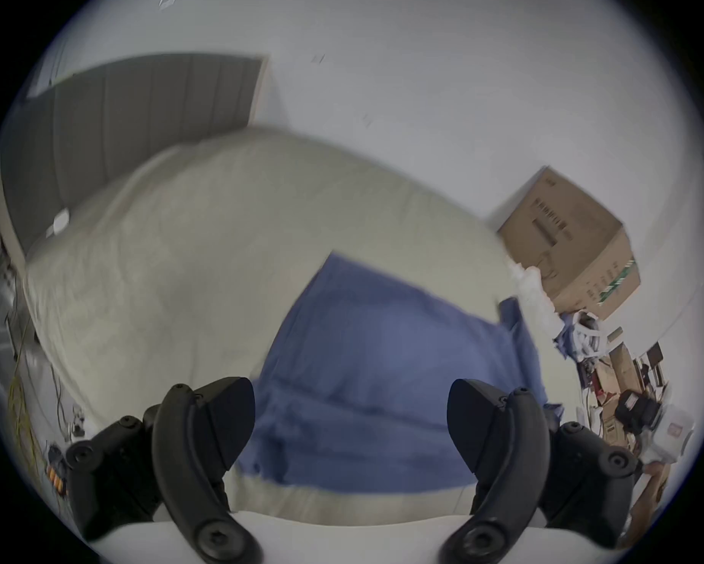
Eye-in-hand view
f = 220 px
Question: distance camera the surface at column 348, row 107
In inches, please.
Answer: 31.6 in.

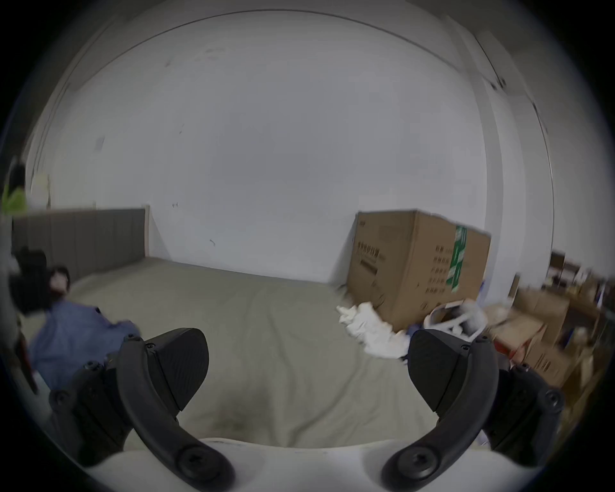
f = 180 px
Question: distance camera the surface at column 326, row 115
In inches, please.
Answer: 40.4 in.

